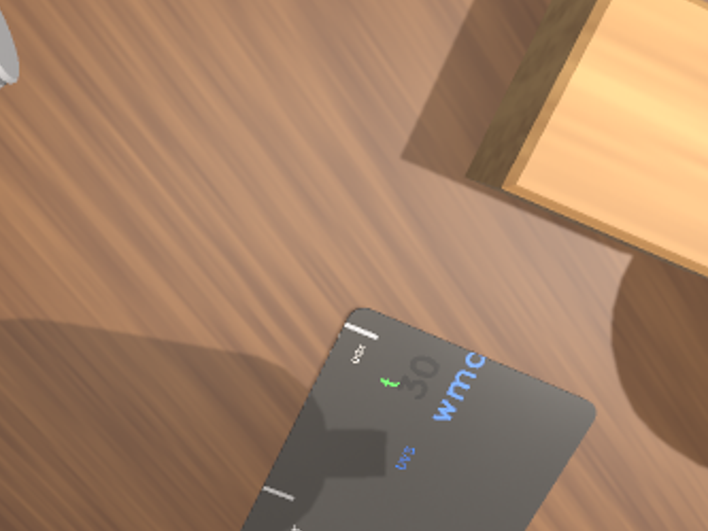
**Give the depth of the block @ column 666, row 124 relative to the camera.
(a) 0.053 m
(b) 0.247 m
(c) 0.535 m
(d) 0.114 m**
d

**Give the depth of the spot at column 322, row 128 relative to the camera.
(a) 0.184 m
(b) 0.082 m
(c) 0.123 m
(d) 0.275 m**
c

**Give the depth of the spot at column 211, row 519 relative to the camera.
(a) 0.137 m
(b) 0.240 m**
a

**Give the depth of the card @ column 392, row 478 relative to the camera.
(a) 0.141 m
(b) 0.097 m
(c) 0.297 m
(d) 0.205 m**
a

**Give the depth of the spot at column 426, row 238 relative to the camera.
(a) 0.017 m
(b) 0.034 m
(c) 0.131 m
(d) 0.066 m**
c

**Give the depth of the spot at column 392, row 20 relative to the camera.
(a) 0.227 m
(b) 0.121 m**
b

